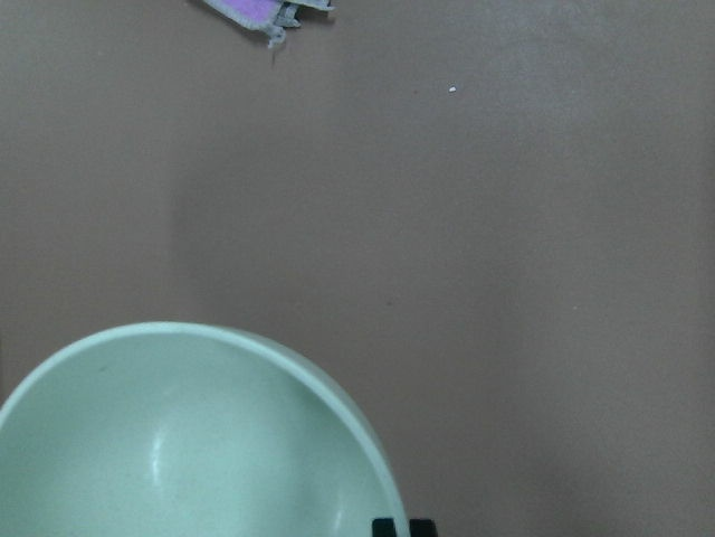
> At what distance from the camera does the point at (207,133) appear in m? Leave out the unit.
0.315
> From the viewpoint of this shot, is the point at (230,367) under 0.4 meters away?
Yes
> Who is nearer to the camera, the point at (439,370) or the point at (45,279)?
point at (439,370)
